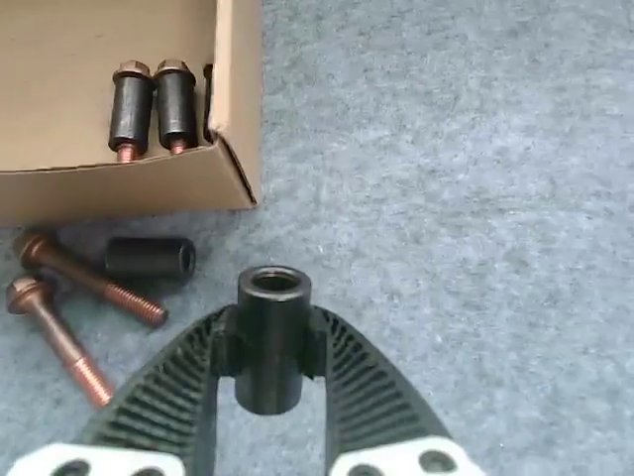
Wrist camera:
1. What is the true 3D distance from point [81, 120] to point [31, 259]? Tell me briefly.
The distance from point [81, 120] to point [31, 259] is 80 mm.
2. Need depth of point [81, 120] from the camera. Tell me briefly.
From where the picture was taken, point [81, 120] is about 236 mm away.
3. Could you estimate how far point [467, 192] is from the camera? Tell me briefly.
From where the picture was taken, point [467, 192] is about 210 mm away.
